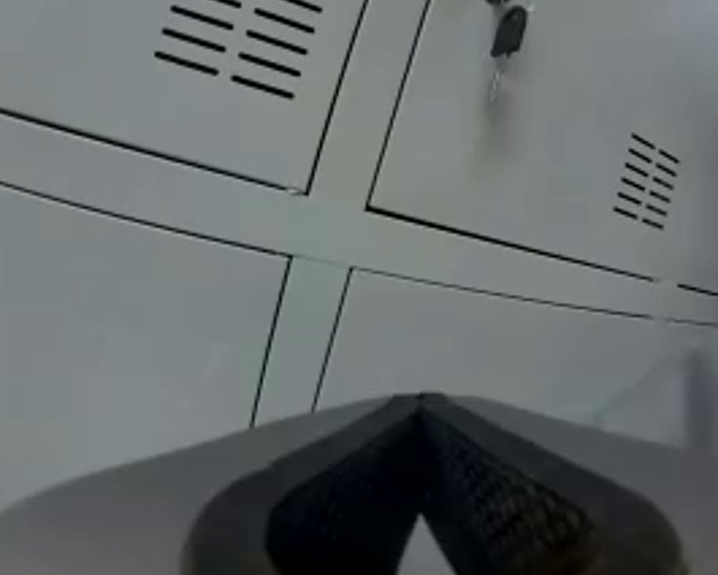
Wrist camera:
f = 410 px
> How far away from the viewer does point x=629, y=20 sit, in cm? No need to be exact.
20 cm
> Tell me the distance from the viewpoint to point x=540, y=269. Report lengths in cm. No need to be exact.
24 cm
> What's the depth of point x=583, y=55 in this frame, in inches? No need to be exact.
8 in
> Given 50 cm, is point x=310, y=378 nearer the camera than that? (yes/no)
Yes
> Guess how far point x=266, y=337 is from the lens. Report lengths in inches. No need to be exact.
8 in
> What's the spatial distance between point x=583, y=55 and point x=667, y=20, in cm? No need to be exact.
11 cm
